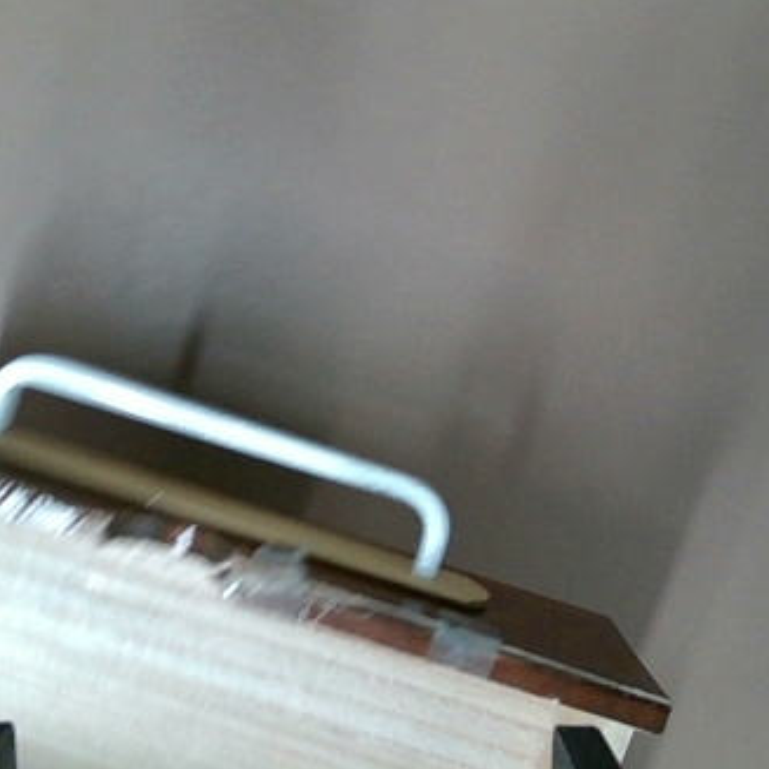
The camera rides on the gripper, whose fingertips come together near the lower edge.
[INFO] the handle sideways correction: 7.9 cm left
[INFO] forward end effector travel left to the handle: 16.3 cm
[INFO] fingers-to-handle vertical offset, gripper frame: 5.4 cm up
